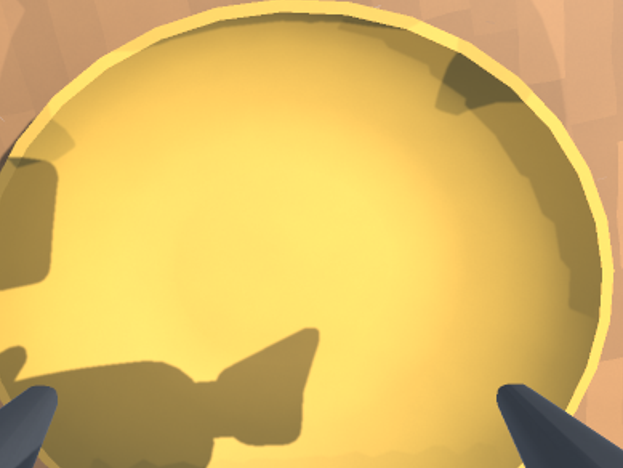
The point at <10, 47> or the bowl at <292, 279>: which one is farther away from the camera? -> the bowl at <292, 279>
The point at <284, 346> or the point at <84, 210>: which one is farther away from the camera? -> the point at <284, 346>
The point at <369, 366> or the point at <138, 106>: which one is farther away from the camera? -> the point at <369, 366>
